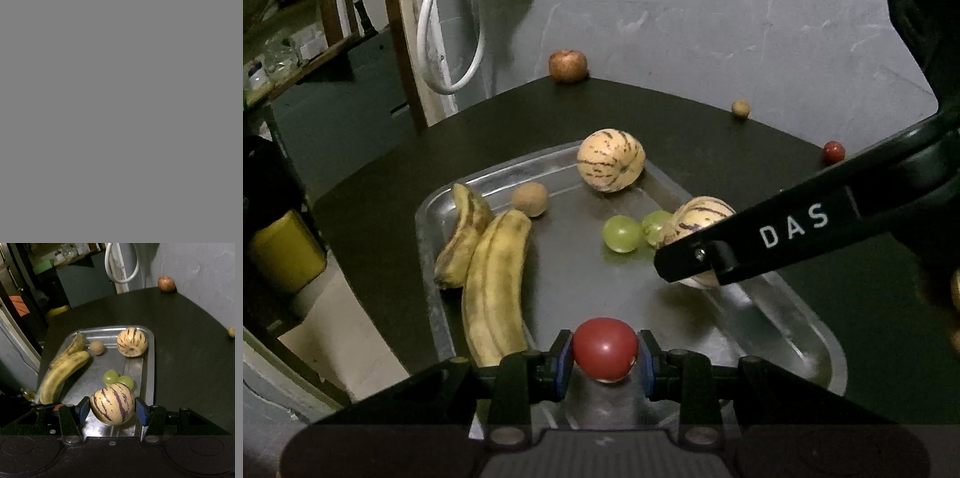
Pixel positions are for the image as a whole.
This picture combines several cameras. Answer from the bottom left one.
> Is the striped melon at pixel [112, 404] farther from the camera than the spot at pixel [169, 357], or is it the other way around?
the spot at pixel [169, 357]
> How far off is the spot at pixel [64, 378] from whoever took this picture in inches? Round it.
~9 in
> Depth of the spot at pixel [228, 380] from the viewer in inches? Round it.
~7 in
